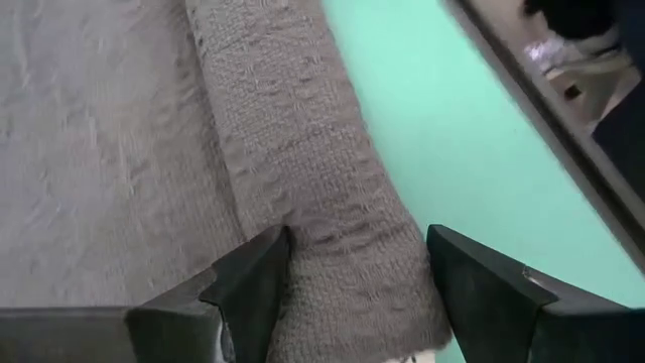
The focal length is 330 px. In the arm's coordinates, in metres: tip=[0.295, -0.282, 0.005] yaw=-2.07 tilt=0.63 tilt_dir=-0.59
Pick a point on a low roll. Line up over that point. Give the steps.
Low roll: pixel (313, 171)
Where the gripper would land: (355, 241)
Offset right in the picture: about -0.014 m
Offset up in the picture: about 0.021 m
Picture right, in the arm's axes = (cos(yaw), sin(yaw)) = (cos(-2.07), sin(-2.07)) = (-0.479, -0.878)
Picture up, in the arm's axes = (-sin(yaw), cos(yaw)) = (0.878, -0.479)
Move = offset right * picture right + offset up * picture up = -0.014 * (-0.479, -0.878) + 0.021 * (0.878, -0.479) = (0.025, 0.002) m
Target = tip + move = (0.295, -0.282) + (0.025, 0.002) = (0.320, -0.280) m
Distance to move = sqrt(0.025^2 + 0.002^2) = 0.025 m
Lined up already (within 0.02 m)? 0.025 >= 0.02, so no
